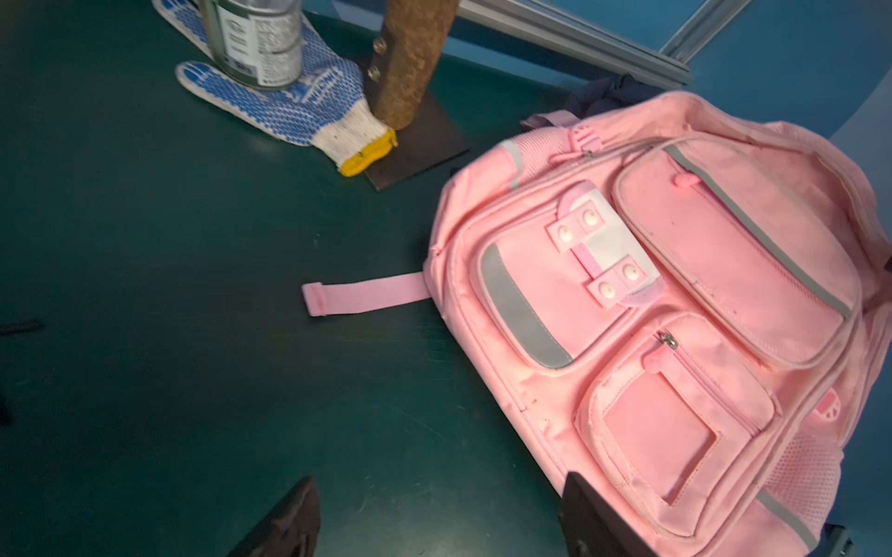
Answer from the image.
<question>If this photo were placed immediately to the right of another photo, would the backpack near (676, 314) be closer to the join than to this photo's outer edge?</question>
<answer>No.</answer>
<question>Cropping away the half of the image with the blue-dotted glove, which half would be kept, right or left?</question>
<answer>Right.</answer>
